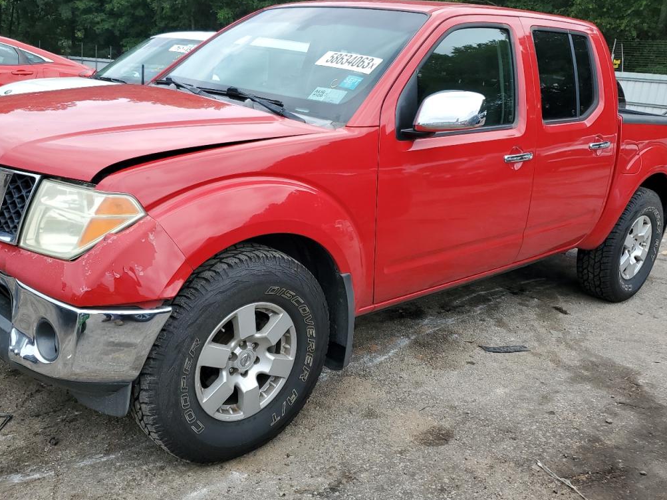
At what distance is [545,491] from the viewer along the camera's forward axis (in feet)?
8.83

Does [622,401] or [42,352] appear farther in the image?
[622,401]

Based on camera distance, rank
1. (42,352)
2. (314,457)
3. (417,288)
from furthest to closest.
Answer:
(417,288)
(314,457)
(42,352)

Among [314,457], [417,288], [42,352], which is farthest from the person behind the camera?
[417,288]

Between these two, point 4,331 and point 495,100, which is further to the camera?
point 495,100

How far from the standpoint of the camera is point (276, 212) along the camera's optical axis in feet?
8.24

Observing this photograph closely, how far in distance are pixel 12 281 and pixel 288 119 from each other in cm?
124

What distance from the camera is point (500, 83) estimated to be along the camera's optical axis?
3.56 metres

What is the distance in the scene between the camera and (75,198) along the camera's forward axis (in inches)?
85.8

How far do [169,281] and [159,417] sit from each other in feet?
1.62

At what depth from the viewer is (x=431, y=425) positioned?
310 centimetres

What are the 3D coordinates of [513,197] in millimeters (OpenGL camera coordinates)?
(943, 279, -3642)

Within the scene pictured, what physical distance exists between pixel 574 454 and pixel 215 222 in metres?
1.83

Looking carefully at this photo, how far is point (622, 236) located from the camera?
468 cm

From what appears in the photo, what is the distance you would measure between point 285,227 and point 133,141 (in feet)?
2.05

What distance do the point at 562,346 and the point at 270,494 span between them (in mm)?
2272

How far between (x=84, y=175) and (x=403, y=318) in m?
2.59

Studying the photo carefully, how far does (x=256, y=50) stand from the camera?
11.6 ft

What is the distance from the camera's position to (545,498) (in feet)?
8.70

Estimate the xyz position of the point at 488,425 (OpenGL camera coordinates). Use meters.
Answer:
(0.70, -0.79, -3.15)

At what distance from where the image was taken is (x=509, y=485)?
2711mm

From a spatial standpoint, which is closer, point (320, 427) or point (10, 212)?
point (10, 212)

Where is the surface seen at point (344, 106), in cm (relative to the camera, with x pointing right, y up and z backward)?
(5, 62, -294)
